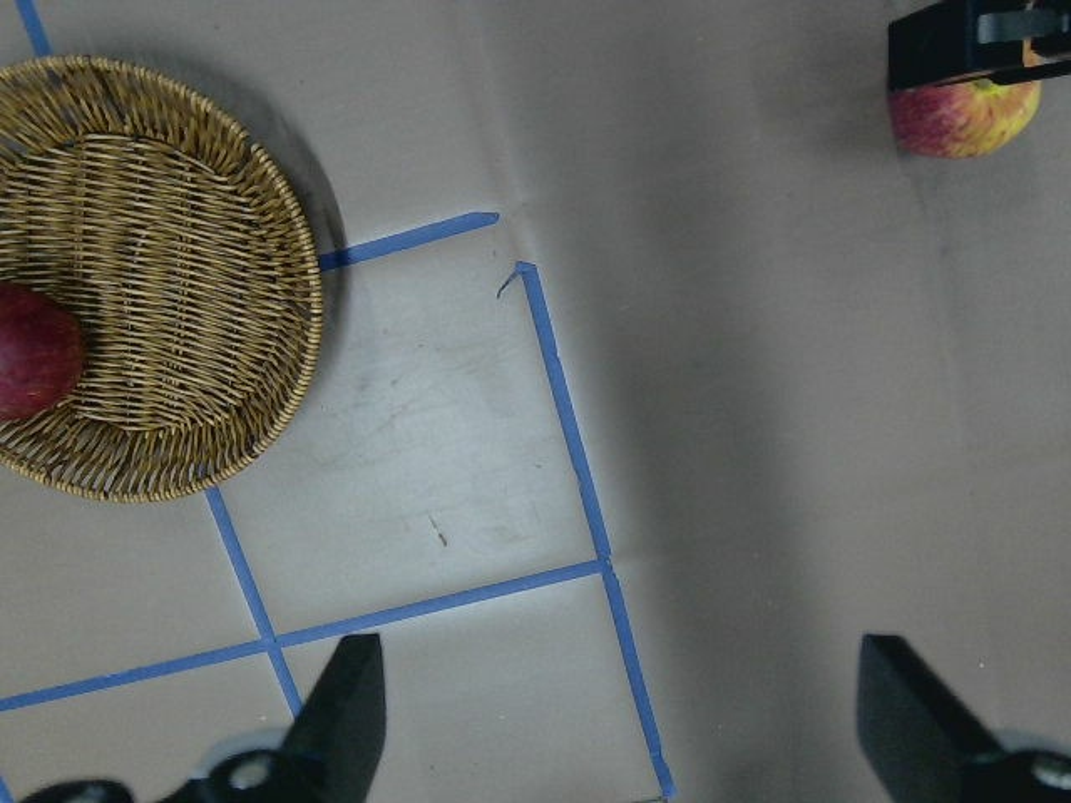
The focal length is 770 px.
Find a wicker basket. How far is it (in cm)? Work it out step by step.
Position in the image: (146, 216)
Opposite edges: (161, 76), (161, 499)
Apparent size = 499 - 76 = 423 px
Actual size: about 24.3 cm
Distance from the camera = focal length * actual size / apparent size = 770 * 24.3 / 423 = 44.2 cm
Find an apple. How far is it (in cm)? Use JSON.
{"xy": [954, 121], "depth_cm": 38.6}
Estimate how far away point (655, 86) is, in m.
0.449
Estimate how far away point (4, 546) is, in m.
0.520
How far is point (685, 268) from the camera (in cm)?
47.2
